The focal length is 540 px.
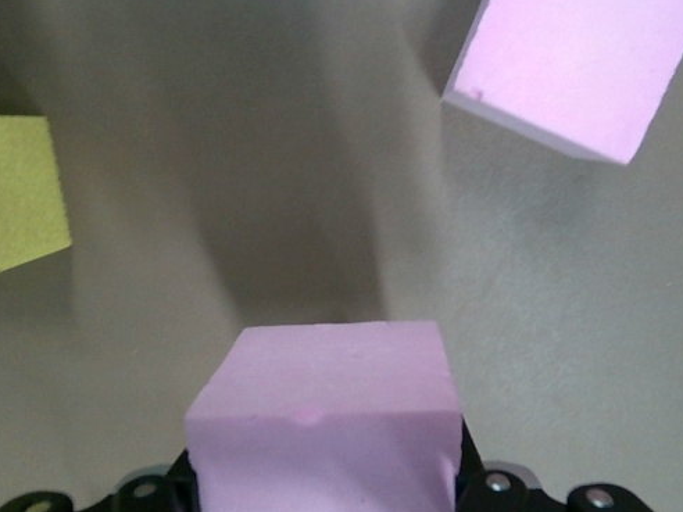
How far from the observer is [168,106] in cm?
23.5

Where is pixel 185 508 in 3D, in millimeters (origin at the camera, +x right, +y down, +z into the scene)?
(-34, 55, 121)

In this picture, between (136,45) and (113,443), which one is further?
(113,443)

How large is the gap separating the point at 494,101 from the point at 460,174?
0.06m

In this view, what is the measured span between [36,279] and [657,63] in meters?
0.27

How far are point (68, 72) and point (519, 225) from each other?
20.8cm

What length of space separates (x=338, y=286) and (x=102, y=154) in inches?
4.75

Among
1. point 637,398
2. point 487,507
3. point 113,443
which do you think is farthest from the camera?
point 113,443

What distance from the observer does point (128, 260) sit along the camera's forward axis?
9.98 inches

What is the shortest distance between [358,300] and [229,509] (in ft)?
0.43

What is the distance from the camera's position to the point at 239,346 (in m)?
0.17

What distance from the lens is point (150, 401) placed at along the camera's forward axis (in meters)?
0.27

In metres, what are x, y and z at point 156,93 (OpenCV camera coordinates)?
(-0.080, -0.071, 0.234)

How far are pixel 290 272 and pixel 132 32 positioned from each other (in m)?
0.12

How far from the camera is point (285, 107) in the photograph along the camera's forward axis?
23.0cm

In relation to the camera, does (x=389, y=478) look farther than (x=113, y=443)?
No

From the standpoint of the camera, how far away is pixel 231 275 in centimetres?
25.0

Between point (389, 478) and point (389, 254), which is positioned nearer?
point (389, 478)

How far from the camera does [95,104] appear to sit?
23.8 centimetres

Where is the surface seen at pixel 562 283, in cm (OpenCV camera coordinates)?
(9.9, 1.2, 23.6)

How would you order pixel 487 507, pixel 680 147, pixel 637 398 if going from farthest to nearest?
pixel 637 398 → pixel 680 147 → pixel 487 507

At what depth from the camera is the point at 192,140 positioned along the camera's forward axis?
0.24m

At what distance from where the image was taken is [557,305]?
0.782 ft
